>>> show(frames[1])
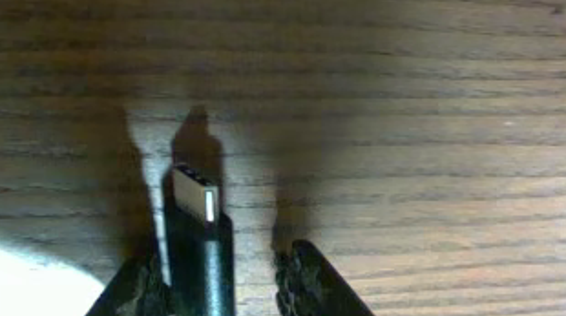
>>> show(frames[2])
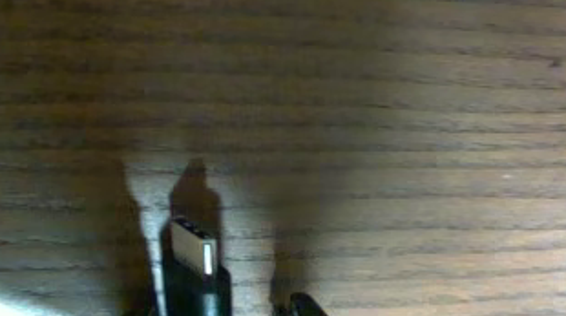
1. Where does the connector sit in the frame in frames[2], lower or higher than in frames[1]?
Lower
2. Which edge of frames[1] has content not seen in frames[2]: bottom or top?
Bottom
